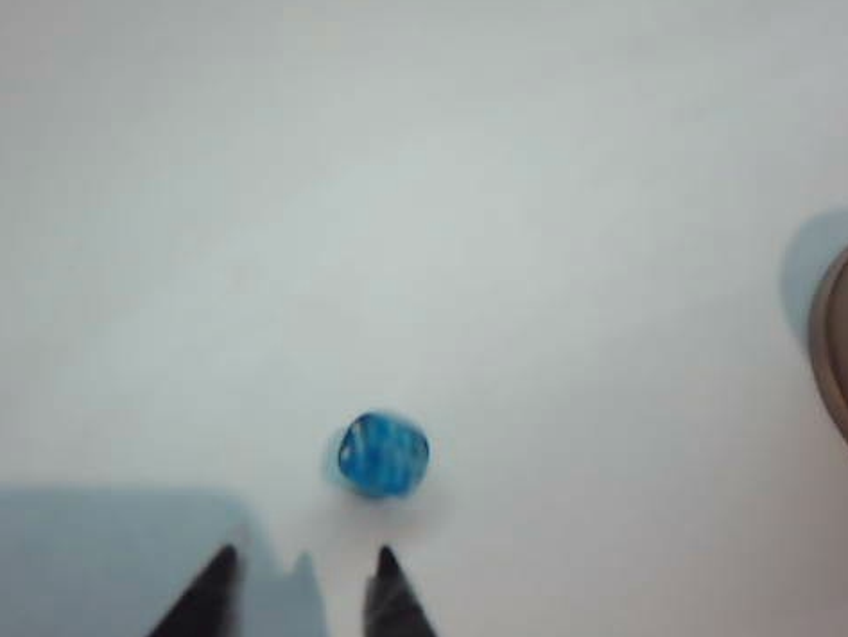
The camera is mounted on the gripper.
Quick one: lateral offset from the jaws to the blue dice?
0.8 centimetres right.
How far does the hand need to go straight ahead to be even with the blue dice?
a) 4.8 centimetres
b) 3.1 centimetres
a) 4.8 centimetres
